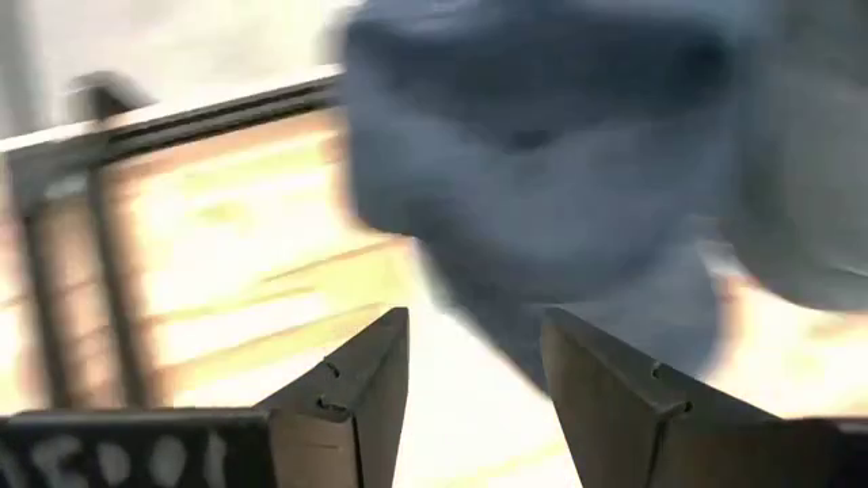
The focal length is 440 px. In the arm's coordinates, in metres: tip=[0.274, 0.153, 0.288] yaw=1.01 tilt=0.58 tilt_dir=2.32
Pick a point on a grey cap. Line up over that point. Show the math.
Grey cap: at (540, 109)
Spot straight below the gripper: (397, 337)
Gap right in the picture ≈ 0.070 m
Gap up in the picture ≈ 0.130 m
Picture right, in the arm's axes = (cos(yaw), sin(yaw)) = (cos(1.01), sin(1.01)) = (0.532, 0.847)
Picture up, in the arm's axes = (-sin(yaw), cos(yaw)) = (-0.847, 0.532)
Move = gap right * picture right + gap up * picture up = 0.070 * (0.532, 0.847) + 0.130 * (-0.847, 0.532) = (-0.073, 0.128) m
Target = tip + move = (0.274, 0.153) + (-0.073, 0.128) = (0.201, 0.281) m
Distance to move = sqrt((-0.073)^2 + 0.128^2) = 0.147 m
Lined up before moving (within 0.02 m)? 0.147 >= 0.02, so no
